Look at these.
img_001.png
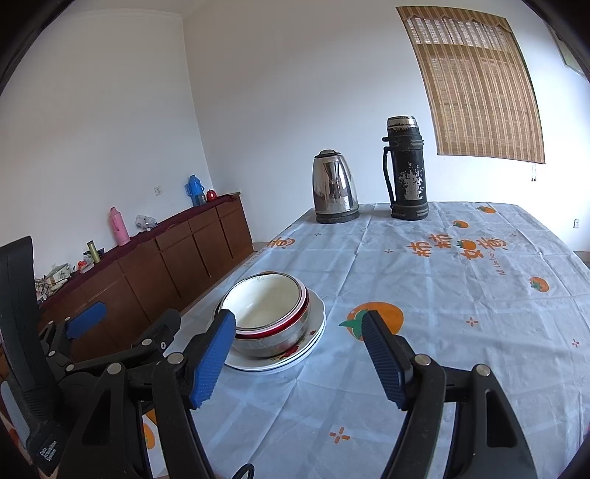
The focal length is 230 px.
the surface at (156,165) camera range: 2.00 meters
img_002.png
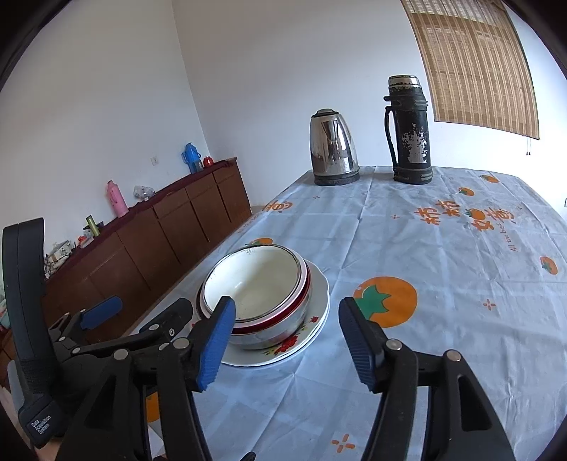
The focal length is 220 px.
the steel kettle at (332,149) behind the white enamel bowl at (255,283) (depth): 0.36 meters
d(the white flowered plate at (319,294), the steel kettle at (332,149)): 0.53 meters
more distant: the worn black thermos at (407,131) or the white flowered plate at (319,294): The worn black thermos
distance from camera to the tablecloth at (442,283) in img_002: 0.24 meters
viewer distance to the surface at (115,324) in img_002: 1.33 meters
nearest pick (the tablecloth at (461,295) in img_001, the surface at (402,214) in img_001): The tablecloth at (461,295) in img_001
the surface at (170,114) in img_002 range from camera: 1.99 meters
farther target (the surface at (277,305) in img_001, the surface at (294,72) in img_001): The surface at (294,72) in img_001
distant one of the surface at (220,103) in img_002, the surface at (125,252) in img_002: The surface at (220,103) in img_002
